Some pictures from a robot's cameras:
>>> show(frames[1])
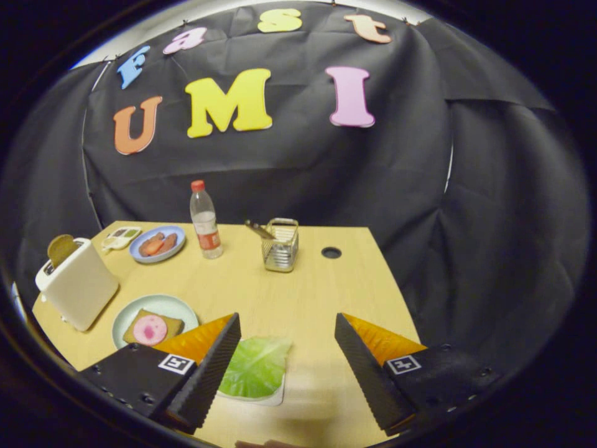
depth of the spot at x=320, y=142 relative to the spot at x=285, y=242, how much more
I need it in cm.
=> 26.5 centimeters.
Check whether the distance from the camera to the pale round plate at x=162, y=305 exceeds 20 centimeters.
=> Yes.
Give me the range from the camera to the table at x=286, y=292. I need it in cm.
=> 38.9 centimeters.
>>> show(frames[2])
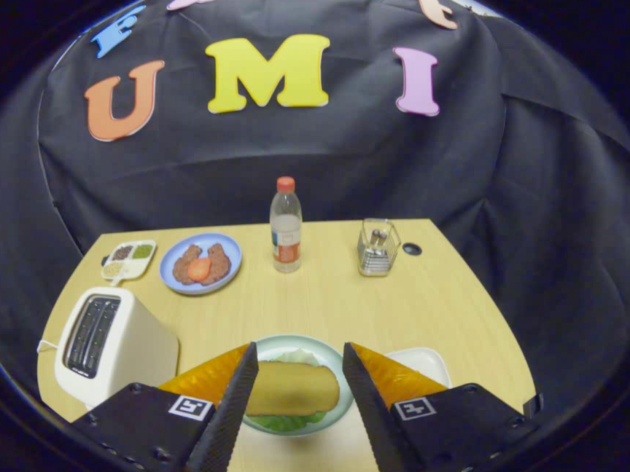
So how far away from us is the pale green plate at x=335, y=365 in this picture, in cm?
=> 31.3 centimeters.
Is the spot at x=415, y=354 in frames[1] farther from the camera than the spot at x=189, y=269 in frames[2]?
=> No.
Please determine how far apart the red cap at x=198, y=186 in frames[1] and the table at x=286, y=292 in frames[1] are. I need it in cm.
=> 33.4 centimeters.
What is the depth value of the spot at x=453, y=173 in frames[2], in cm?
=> 76.5 centimeters.
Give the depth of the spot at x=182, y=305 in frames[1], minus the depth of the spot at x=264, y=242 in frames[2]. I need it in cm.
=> -30.4 centimeters.
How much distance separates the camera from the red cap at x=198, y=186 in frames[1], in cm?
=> 41.3 centimeters.
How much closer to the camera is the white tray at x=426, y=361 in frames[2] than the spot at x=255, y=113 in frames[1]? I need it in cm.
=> 30.8 centimeters.
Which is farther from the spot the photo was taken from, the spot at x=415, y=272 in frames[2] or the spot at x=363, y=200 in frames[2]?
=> The spot at x=363, y=200 in frames[2].
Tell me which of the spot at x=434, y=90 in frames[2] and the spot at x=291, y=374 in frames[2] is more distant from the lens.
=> The spot at x=434, y=90 in frames[2].
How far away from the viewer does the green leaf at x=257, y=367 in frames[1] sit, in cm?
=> 21.3 centimeters.
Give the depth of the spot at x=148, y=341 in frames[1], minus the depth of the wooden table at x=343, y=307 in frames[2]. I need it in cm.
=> -23.7 centimeters.
